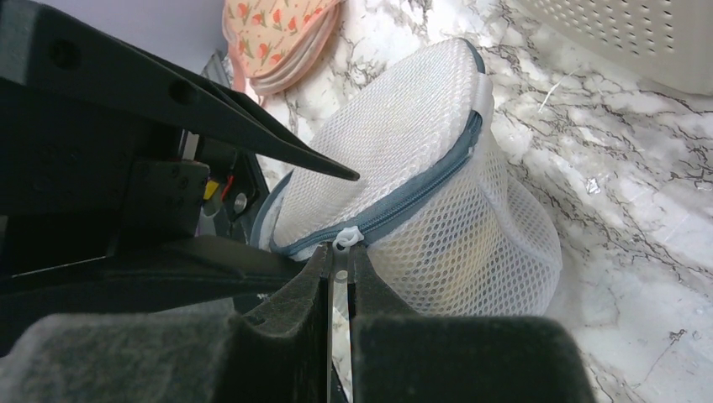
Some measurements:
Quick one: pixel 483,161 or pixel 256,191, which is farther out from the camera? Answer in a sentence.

Of pixel 256,191 and pixel 483,161, the one sitting further away is pixel 256,191.

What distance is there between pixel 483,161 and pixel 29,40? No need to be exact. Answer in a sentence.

In the real scene, pixel 483,161 and pixel 29,40 are separated by 0.15 m, point to point.

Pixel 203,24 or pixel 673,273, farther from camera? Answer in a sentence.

Looking at pixel 203,24 and pixel 673,273, the one further back is pixel 203,24.

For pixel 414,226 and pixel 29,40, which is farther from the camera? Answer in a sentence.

Between pixel 414,226 and pixel 29,40, the one lying at greater depth is pixel 414,226.

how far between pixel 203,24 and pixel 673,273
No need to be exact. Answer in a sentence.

distance from pixel 203,24 to pixel 673,273 is roughly 0.76 m

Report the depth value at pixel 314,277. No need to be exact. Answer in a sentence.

The camera is separated from pixel 314,277 by 0.10 m.

